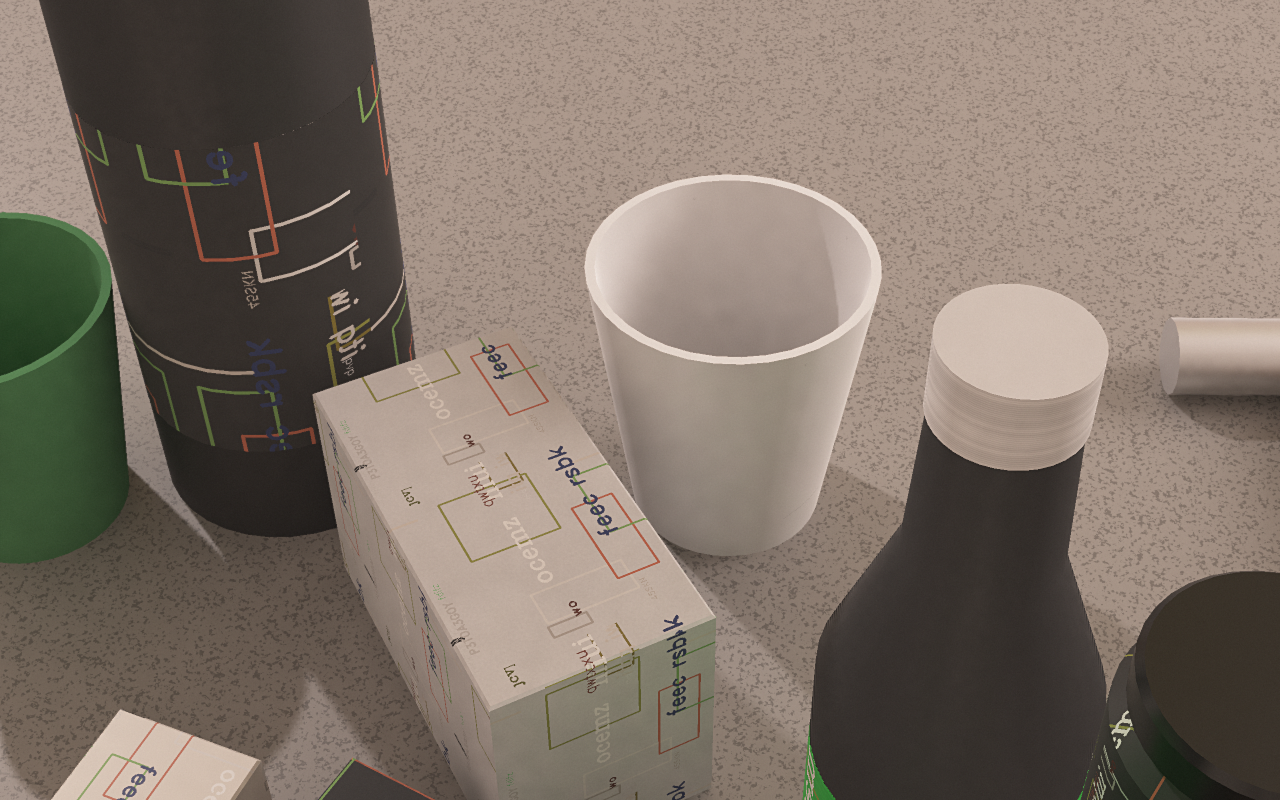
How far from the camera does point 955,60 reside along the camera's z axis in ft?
2.58

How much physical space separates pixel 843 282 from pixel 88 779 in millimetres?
265

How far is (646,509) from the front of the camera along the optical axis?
1.922 ft

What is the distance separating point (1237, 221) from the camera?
704mm

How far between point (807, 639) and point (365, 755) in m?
0.14

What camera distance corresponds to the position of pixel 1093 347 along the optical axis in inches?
12.18

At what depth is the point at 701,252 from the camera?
0.58 meters

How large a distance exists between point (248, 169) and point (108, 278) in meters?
0.09

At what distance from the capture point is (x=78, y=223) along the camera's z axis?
711 millimetres

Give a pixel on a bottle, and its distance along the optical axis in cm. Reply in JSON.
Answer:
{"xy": [975, 578], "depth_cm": 33.2}

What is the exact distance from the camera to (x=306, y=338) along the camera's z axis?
53.6 centimetres

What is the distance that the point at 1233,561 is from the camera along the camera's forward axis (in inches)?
22.76

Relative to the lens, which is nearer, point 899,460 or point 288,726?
point 288,726

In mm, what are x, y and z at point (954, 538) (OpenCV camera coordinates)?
(57, 25, 328)

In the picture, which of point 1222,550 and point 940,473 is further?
point 1222,550

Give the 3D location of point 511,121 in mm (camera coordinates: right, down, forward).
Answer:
(-54, -117, 758)

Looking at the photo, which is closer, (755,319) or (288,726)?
(288,726)
